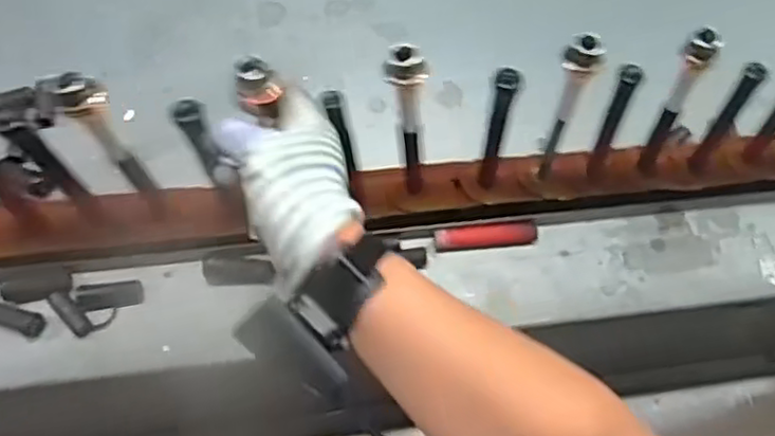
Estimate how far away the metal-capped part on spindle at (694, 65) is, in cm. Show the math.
Opposite edges: (716, 30), (664, 107)
Actual span across the view ~ 6.9 cm
Span in the image = sqrt((716 - 664)**2 + (107 - 30)**2) = 93 px
Focal length ~ 690 px
Depth = focal length * actual span / span in the image = 690 * 6.9 / 93 = 51.2 cm
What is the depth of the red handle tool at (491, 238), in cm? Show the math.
Opposite edges: (433, 240), (537, 233)
Actual span across the view ~ 9.1 cm
Span in the image = sqrt((537 - 433)**2 + (240 - 233)**2) = 104 px
Depth = focal length * actual span / span in the image = 690 * 9.1 / 104 = 60.4 cm
